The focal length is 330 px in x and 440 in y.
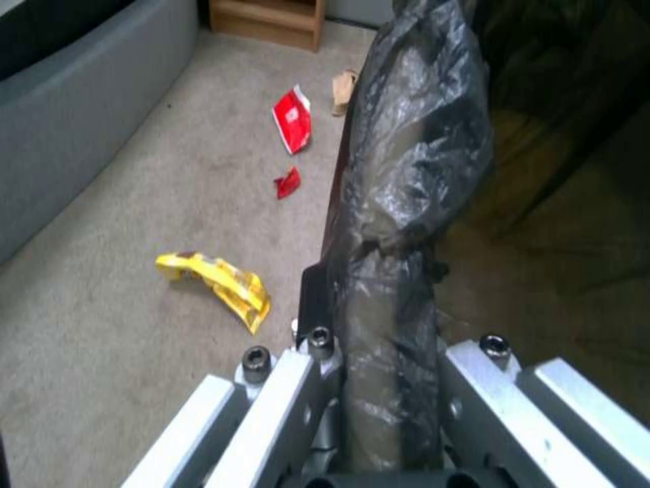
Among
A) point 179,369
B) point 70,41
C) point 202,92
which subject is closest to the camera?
point 179,369

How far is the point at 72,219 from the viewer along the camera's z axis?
0.571 m

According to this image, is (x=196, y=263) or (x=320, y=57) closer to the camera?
(x=196, y=263)

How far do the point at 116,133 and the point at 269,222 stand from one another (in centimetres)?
35.9

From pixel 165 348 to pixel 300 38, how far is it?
99.4 centimetres

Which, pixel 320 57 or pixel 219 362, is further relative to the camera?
pixel 320 57

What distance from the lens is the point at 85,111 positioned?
23.77 inches

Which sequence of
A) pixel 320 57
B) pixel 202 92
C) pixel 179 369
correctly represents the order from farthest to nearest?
pixel 320 57 → pixel 202 92 → pixel 179 369

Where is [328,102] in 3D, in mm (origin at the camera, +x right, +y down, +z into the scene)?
(12, -329, 1000)

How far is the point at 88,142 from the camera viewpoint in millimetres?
620

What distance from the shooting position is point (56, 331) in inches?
18.53

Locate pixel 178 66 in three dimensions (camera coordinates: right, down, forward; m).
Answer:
(-0.413, -0.381, 0.925)

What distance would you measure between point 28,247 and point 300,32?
3.137 feet

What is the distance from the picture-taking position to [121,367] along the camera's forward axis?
457mm

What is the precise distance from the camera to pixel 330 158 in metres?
0.841

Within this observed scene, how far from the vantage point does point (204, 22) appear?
1.188m

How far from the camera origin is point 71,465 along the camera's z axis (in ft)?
1.296

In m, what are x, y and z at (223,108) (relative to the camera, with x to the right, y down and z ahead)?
(-0.274, -0.279, 0.887)

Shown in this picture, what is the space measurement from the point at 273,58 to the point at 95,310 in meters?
0.844

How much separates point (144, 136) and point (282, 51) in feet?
1.885

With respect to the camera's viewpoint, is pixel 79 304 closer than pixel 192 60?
Yes

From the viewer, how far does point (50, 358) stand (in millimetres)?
452

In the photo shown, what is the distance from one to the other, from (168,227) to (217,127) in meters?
0.294
